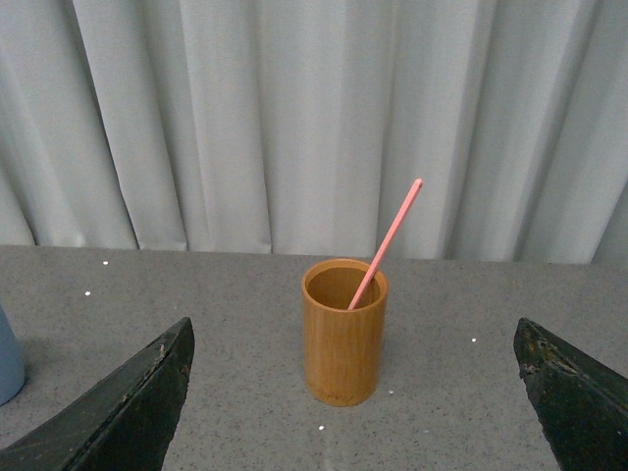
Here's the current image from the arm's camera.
1. In the approach direction, what's the distance between the fingertips and the blue cup in mm?
About 204 mm.
2. Does the blue cup lie left or right of the jaws?
Left.
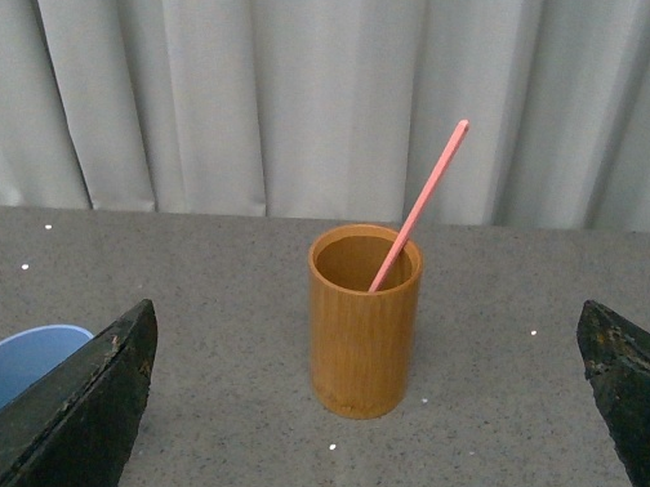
3. In the approach direction, what's the distance between the fingertips and the blue cup in mm?
About 144 mm.
4. Does the blue cup lie left or right of the jaws?
Left.
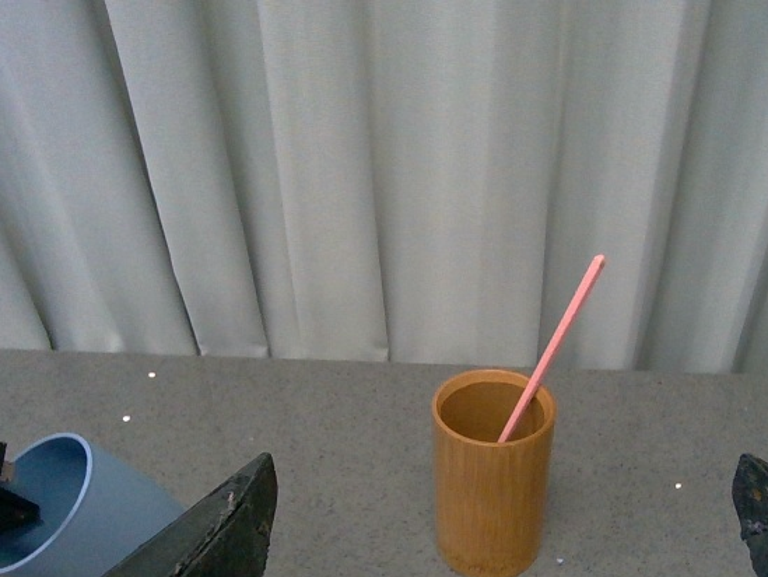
5. In the approach direction, what's the distance between the fingertips and the blue cup in mm?
About 138 mm.
6. Does the blue cup lie left or right of the jaws?
Left.
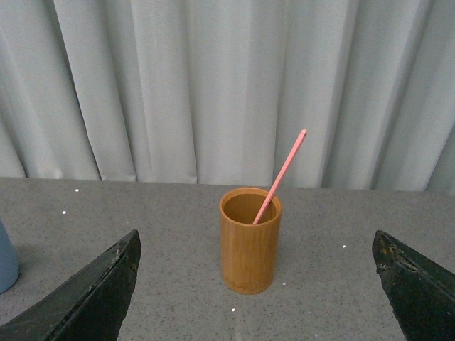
7. In the approach direction, what's the distance between the fingertips and the blue cup in mm?
About 206 mm.
8. Does the blue cup lie left or right of the jaws?
Left.
